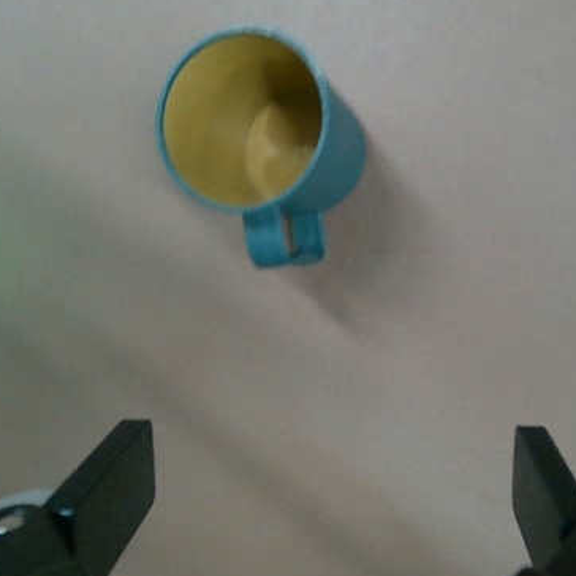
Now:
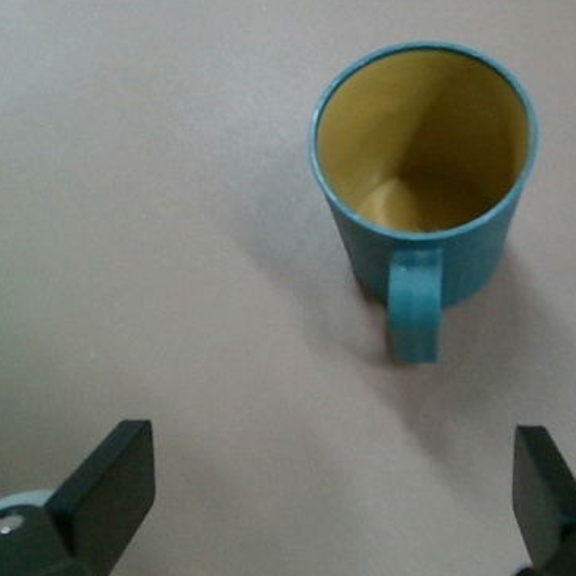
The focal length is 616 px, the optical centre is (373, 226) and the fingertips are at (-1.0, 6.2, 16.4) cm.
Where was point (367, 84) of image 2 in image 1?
[193, 75]
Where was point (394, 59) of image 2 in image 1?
[199, 56]
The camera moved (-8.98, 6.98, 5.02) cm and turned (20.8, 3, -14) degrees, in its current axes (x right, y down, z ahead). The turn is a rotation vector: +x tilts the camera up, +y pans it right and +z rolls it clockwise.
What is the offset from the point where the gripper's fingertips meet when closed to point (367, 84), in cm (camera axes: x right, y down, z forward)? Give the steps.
In image 1: (193, 75)
Lens distortion: small
Corrected for the turn = (193, 75) rotated by (-20.8, -3, 14) degrees = (179, 257)
Disparity in x = 179 - 367 = -188 px
Pixels from centre = 179 - 373 = -194 px
Depth = (focal length × move right - pixels from centre × move ahead) / disparity = (616 × (-8.98) - (-194) × 5.02) / (-188) = (-5531.68 - (-973.88)) / (-188) = -4557.8 / (-188) = 24.2 cm
Right of the camera = (x - centre x) × depth / focal length = (367 - 373) × 24.2 / 616 = -0.2 cm
Down from the camera = (y - centre y) × depth / focal length = (84 - 226) × 24.2 / 616 = -5.6 cm
From the fingertips = (right, down, depth) - fingertips = (-0.2, -5.6, 24.2) - (-1.0, 6.2, 16.4) = (0.8, -11.8, 7.8) cm
Between the fingers? no
